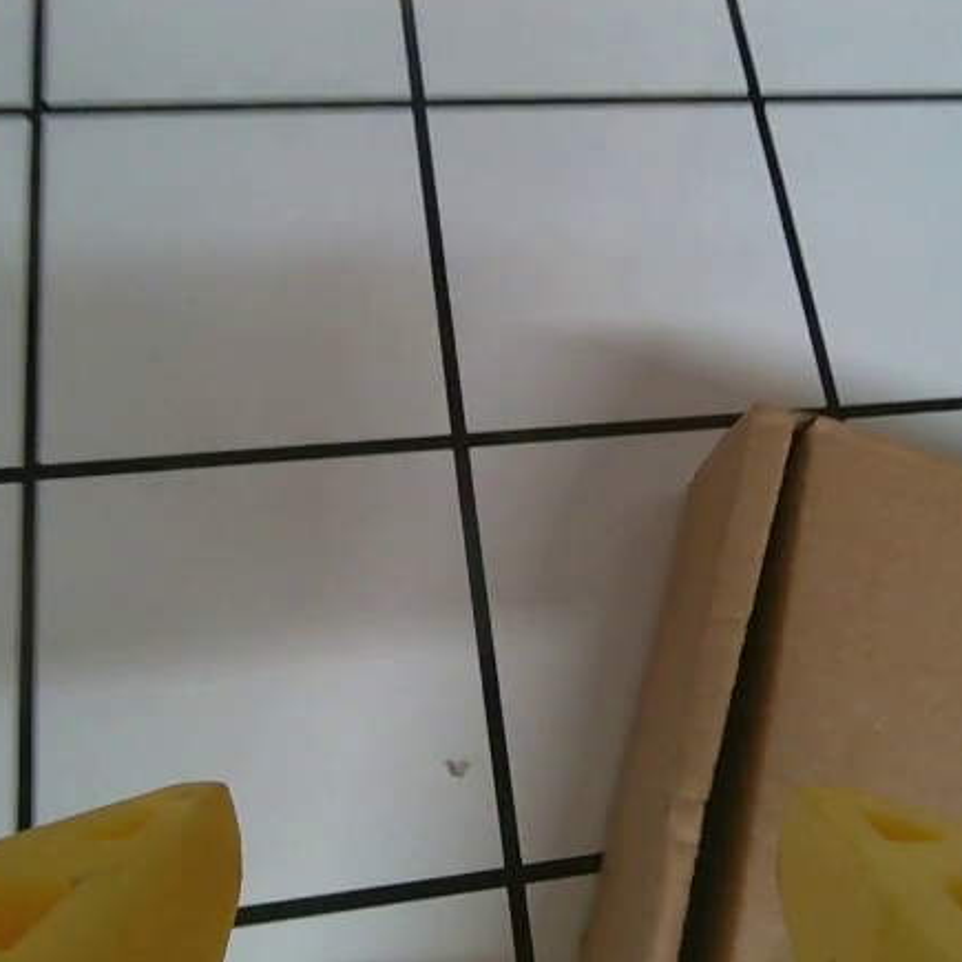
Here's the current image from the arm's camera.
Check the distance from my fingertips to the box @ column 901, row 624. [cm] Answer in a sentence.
I estimate 9.9 centimeters.
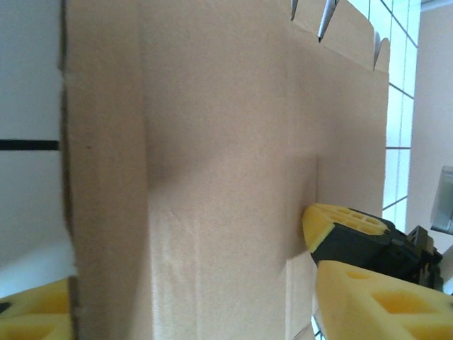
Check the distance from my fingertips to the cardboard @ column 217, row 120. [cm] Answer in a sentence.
I estimate 10.2 centimeters.
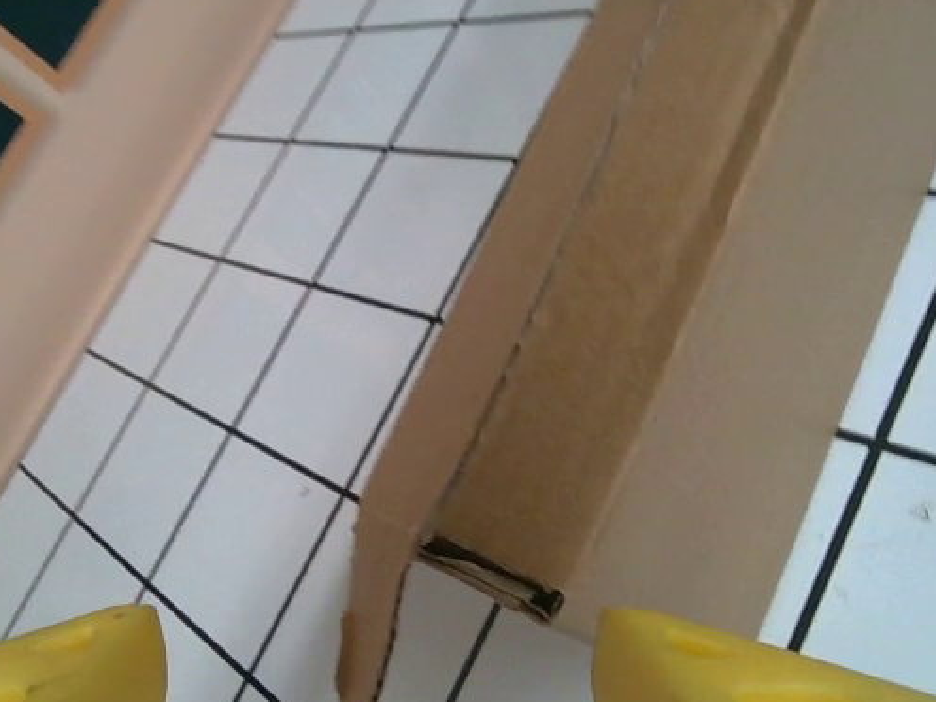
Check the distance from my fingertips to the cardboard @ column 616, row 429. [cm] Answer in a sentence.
I estimate 7.2 centimeters.
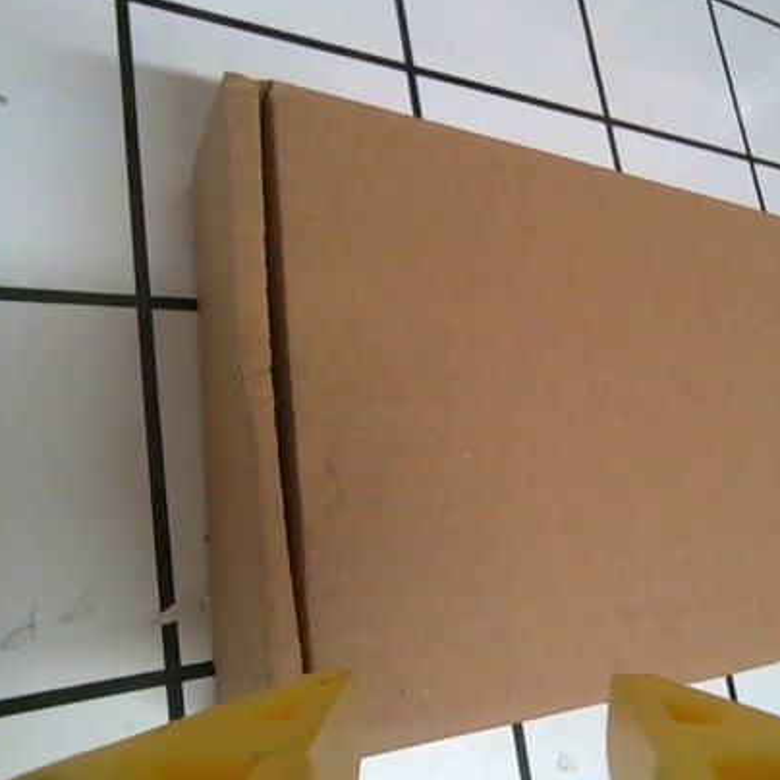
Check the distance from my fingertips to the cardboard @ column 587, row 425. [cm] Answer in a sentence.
I estimate 13.3 centimeters.
